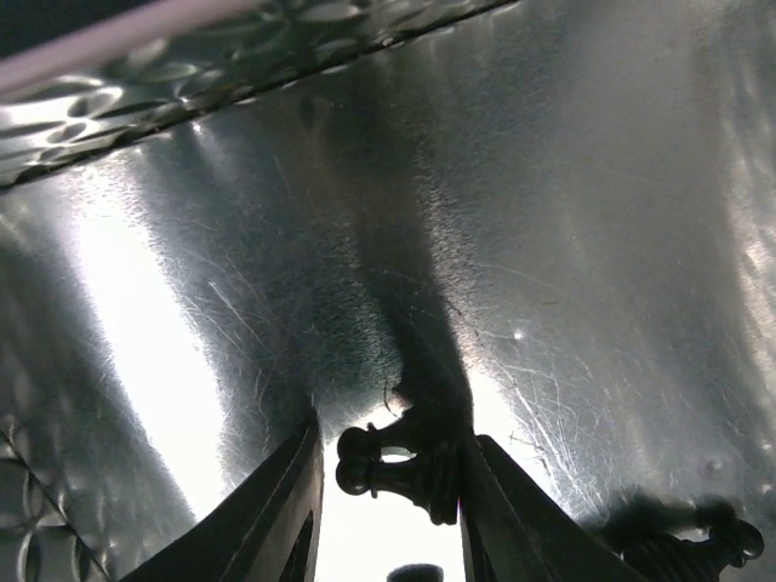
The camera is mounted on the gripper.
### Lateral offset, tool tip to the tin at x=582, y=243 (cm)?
right 3.5

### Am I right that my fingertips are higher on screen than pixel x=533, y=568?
yes

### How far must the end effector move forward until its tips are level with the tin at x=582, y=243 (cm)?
1.2

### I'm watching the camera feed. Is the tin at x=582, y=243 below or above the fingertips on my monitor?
above

